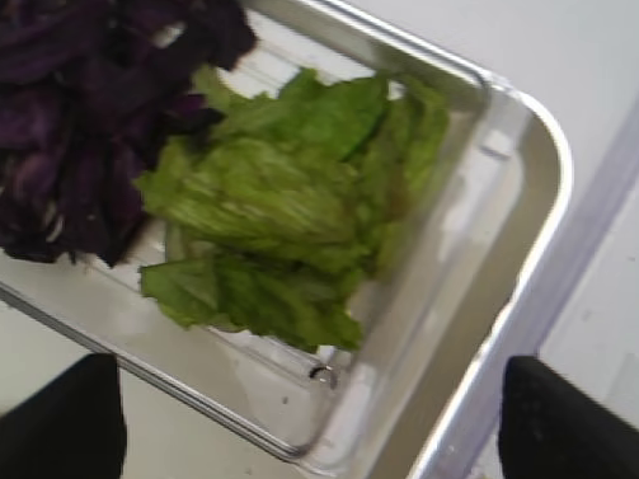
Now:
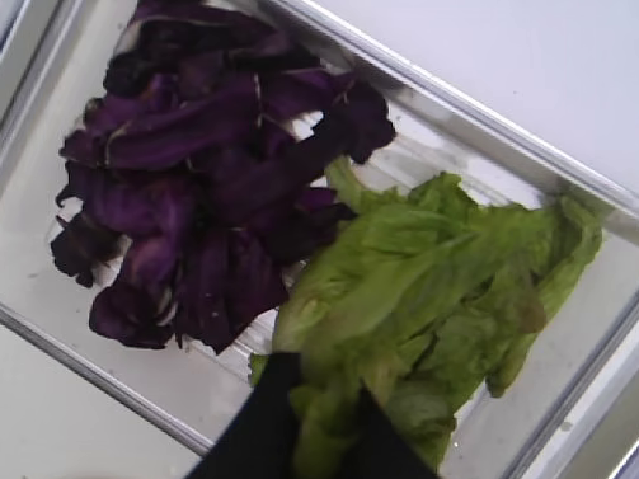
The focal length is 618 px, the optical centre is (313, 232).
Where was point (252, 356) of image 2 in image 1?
[142, 267]
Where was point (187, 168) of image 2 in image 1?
[56, 81]
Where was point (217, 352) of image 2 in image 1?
[111, 266]
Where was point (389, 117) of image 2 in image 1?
[247, 22]
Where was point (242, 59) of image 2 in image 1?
out of view
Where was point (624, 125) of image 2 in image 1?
[464, 10]
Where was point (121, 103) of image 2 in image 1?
out of view
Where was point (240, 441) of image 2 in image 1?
on the gripper
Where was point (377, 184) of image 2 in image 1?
[245, 89]
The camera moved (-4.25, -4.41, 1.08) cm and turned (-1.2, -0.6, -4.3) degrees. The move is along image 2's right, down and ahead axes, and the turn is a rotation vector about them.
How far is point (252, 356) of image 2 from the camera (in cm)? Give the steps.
Same point in image 1: (142, 267)
Lens distortion: small
Without the rotation = (142, 267) rotated by (1.2, 0.6, 4.3) degrees = (147, 241)
Parallax in y = 241 - 356 = -115 px
Pixels from centre = 241 - 232 = 9 px
Depth = (focal length * move down - pixels from centre * move ahead) / parallax = (618 * (-4.41) - 9 * 1.08) / (-115) = (-2725.38 - 9.72) / (-115) = -2735.1 / (-115) = 23.8 cm
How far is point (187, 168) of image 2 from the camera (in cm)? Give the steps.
Same point in image 1: (56, 81)
Lens distortion: small
Without the rotation = (56, 81) rotated by (1.2, 0.6, 4.3) degrees = (75, 49)
Parallax in y = 49 - 168 = -119 px
Pixels from centre = 49 - 232 = -183 px
Depth = (focal length * move down - pixels from centre * move ahead) / parallax = (618 * (-4.41) - (-183) * 1.08) / (-119) = (-2725.38 - (-197.64)) / (-119) = -2527.74 / (-119) = 21.2 cm
